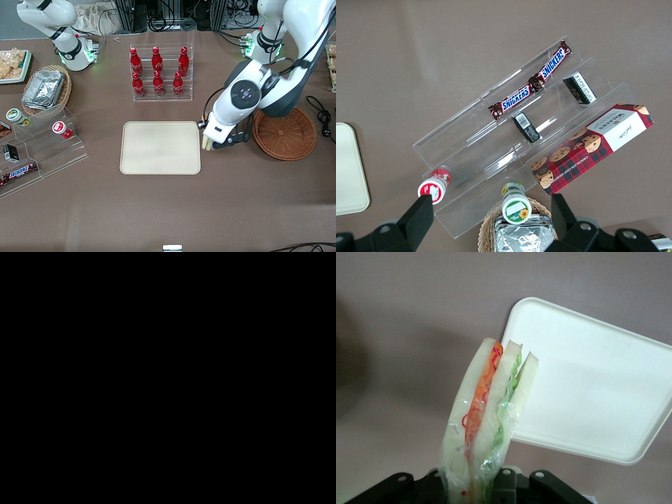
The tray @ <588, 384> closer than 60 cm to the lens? Yes.
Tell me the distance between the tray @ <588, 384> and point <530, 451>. 18.7 cm.
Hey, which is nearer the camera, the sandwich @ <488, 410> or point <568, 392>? The sandwich @ <488, 410>.
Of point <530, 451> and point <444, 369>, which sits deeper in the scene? Point <530, 451>.
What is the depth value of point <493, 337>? 35.8 cm.
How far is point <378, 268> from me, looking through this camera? 31.2 cm.
